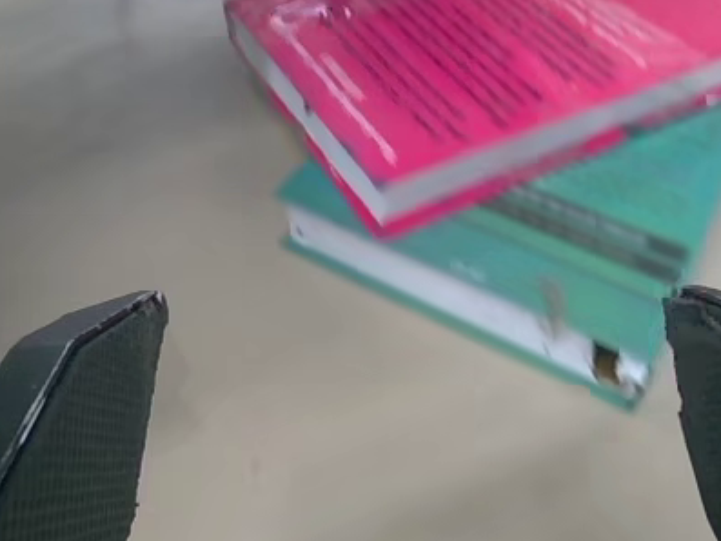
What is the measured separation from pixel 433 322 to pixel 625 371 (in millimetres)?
75

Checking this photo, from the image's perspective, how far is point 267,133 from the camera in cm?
37.7

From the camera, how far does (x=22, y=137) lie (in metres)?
0.383

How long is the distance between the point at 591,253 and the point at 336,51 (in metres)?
0.153

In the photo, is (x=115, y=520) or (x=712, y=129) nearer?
(x=115, y=520)

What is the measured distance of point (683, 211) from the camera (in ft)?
1.020

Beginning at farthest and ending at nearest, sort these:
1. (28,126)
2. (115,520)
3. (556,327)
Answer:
(28,126)
(556,327)
(115,520)

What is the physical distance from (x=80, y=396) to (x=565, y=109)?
0.277 metres

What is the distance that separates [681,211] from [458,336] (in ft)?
0.378

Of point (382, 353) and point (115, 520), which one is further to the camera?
point (382, 353)

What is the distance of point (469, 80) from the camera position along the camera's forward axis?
32.4cm

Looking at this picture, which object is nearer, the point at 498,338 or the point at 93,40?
the point at 498,338

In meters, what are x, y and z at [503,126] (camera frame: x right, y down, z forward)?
(0.061, -0.061, 0.302)

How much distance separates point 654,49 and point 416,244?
0.153 m

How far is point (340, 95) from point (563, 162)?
0.345 feet

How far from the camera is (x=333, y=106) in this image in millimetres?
315

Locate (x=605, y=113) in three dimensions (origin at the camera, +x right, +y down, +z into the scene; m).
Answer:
(0.109, -0.070, 0.316)

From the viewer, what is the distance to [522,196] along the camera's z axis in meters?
0.315

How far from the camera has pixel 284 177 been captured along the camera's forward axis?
354mm

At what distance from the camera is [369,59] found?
33.8cm

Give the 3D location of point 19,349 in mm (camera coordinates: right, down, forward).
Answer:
(-36, 8, 75)

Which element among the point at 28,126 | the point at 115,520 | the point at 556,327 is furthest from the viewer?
the point at 28,126

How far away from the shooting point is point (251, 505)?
0.810ft
